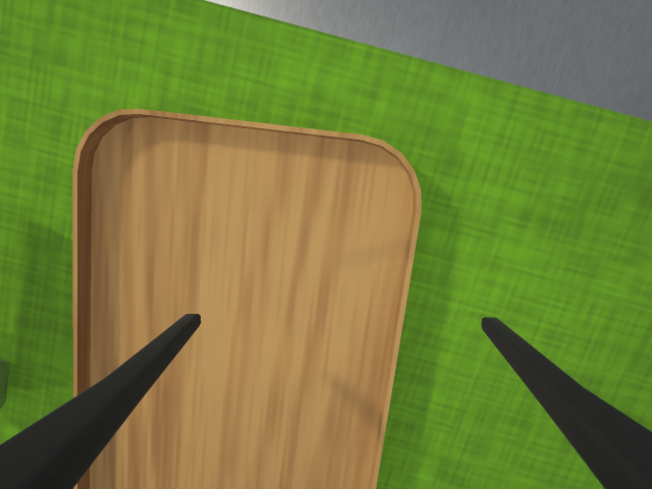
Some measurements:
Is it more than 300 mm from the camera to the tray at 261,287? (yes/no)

No

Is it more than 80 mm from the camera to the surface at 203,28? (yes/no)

Yes

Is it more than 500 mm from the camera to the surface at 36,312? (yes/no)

No

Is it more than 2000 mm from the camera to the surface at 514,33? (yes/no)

No

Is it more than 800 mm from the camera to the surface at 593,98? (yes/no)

Yes

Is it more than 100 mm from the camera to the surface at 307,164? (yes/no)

Yes

